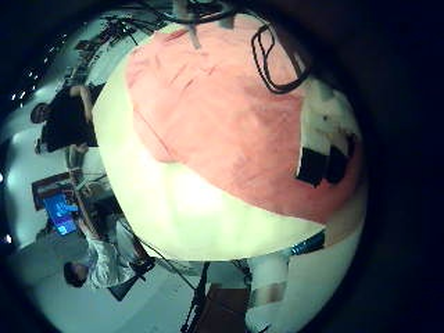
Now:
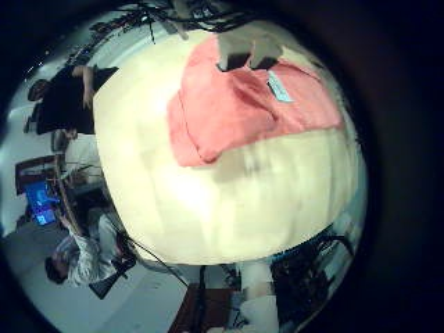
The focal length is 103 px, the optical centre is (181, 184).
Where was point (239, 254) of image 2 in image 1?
[246, 250]
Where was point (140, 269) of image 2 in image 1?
[160, 271]
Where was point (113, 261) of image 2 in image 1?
[131, 263]
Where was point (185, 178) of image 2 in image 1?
[172, 166]
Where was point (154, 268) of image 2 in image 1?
[173, 269]
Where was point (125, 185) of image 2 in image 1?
[126, 183]
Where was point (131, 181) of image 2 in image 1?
[129, 178]
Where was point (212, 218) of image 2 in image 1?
[207, 207]
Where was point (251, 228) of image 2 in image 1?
[255, 216]
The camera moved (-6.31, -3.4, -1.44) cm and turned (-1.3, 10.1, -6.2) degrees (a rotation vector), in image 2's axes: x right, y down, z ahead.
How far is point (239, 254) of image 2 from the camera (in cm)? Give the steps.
Same point in image 1: (246, 250)
Lens distortion: too large to triangulate
Depth by eye ≈ 22.9 cm
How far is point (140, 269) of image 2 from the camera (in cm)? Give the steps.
Same point in image 1: (160, 271)
Lens distortion: too large to triangulate
Depth by eye ≈ 154.5 cm
